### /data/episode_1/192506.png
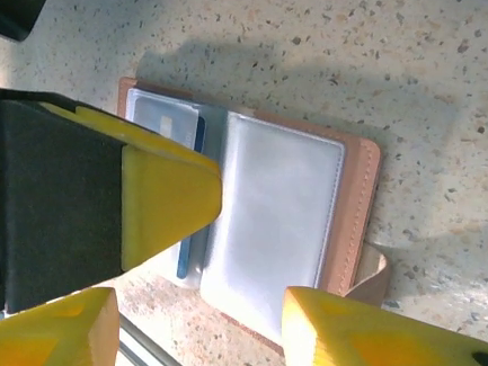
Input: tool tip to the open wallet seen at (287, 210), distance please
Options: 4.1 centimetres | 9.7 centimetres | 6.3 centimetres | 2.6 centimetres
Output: 9.7 centimetres
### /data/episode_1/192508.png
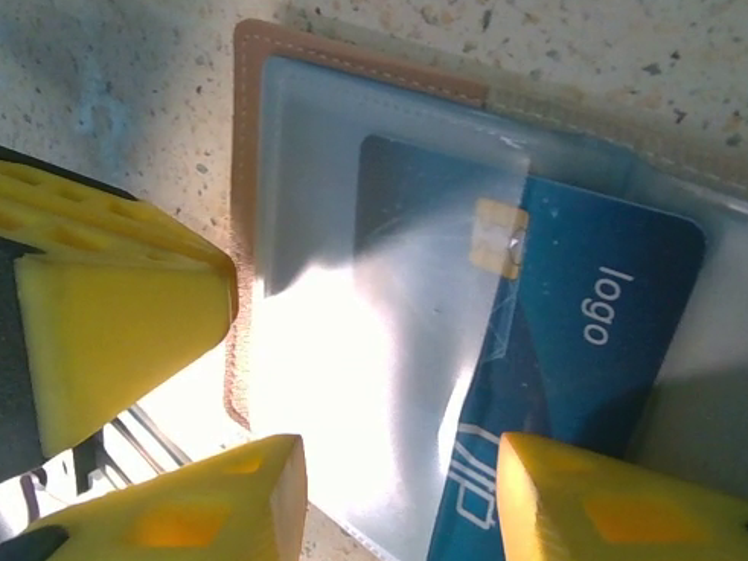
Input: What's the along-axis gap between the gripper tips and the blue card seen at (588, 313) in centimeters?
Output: 0.5 centimetres
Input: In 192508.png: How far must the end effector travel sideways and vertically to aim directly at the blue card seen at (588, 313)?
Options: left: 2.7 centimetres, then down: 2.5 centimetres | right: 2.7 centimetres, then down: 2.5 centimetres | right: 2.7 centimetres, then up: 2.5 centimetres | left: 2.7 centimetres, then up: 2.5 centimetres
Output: right: 2.7 centimetres, then up: 2.5 centimetres
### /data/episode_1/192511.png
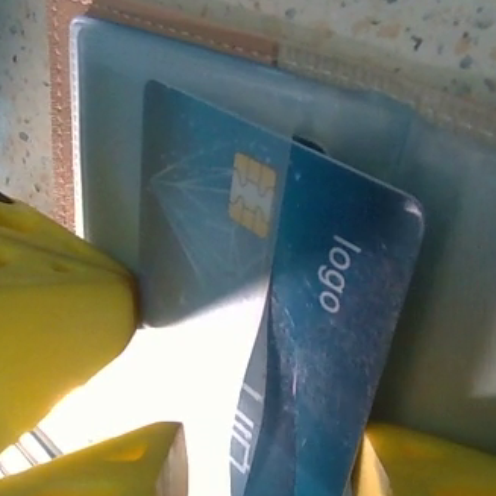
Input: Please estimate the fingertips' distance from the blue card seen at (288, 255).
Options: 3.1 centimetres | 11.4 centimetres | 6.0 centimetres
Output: 3.1 centimetres
